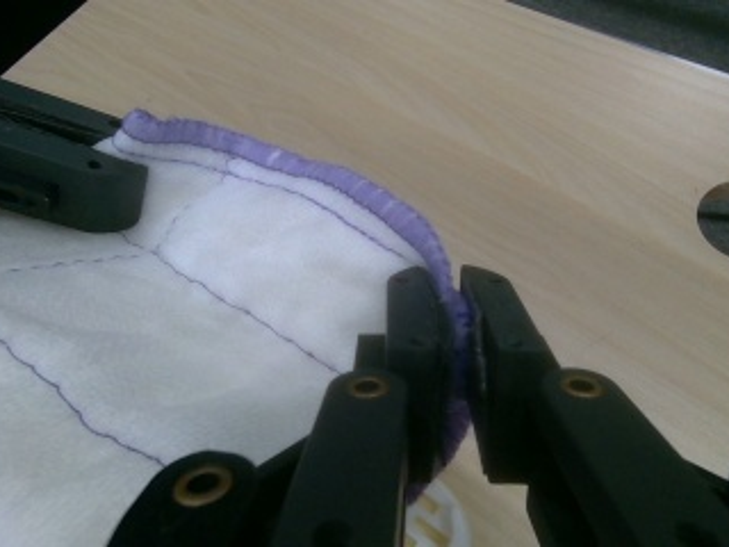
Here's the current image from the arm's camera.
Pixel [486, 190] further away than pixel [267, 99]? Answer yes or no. No
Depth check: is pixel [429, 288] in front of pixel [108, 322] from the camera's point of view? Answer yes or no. Yes
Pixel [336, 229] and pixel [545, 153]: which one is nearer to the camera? Pixel [336, 229]
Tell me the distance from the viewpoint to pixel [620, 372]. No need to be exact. 9 in
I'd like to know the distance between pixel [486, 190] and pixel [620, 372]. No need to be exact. 5 in
